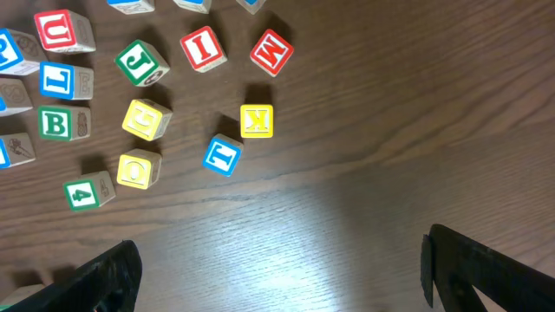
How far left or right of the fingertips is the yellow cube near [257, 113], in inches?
0.7 left

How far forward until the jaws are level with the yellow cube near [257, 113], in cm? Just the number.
18.2

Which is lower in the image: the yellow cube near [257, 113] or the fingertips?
the fingertips

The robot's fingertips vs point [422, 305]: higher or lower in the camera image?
higher

